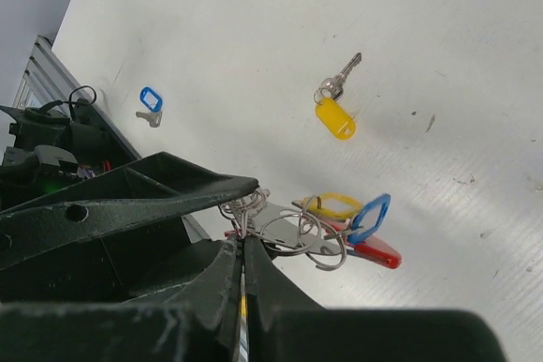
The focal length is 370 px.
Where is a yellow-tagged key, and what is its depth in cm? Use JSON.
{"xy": [336, 119], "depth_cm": 34.2}
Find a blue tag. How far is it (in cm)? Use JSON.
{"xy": [155, 109], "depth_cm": 48.7}
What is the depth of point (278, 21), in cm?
38.8
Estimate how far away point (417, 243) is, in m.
0.31
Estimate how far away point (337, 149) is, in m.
0.35
